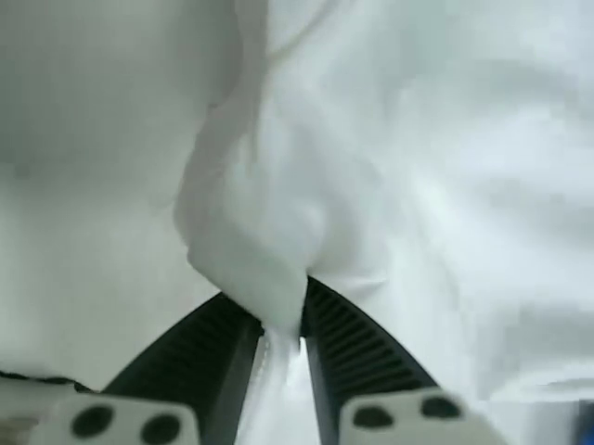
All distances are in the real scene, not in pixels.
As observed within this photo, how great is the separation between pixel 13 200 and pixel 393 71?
0.13m

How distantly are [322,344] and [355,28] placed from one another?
0.08 metres

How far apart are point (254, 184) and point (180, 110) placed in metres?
0.03

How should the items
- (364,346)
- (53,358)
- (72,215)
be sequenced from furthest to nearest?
1. (53,358)
2. (72,215)
3. (364,346)

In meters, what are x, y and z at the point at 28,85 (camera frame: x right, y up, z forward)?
(-0.082, 0.040, 0.123)

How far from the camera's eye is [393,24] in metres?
0.11

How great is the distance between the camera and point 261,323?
0.400 feet

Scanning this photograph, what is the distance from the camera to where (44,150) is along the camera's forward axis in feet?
0.43

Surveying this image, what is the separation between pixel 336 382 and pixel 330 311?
0.03 meters

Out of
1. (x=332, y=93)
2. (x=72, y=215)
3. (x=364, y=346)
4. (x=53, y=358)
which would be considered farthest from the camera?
(x=53, y=358)

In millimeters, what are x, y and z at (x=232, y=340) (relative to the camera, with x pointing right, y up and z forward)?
(-18, -28, 100)

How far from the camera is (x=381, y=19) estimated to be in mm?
112

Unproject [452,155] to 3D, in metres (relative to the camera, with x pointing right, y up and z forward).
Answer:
(0.046, 0.021, 0.133)

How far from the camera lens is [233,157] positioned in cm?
12.7

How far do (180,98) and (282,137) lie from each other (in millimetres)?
32

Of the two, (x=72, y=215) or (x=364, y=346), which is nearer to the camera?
(x=364, y=346)

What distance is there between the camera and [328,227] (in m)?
0.14

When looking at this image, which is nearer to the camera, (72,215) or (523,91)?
(523,91)

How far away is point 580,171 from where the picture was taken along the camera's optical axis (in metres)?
0.13

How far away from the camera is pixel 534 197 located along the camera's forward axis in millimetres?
138

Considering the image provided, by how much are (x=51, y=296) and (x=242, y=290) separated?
0.274ft

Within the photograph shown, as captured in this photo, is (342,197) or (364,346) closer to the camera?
(364,346)

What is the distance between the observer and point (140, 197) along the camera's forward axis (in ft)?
0.46
